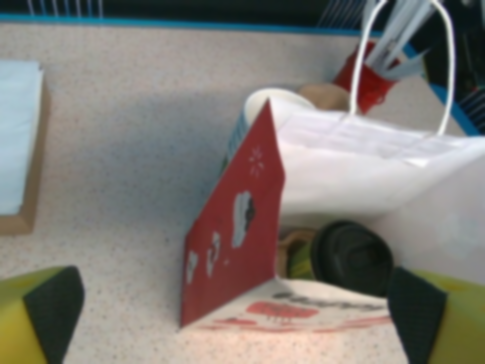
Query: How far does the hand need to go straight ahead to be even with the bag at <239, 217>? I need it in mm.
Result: ~106 millimetres
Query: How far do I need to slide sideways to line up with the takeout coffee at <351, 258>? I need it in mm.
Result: 114 millimetres to the right
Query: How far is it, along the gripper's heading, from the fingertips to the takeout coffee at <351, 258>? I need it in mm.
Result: ~170 millimetres
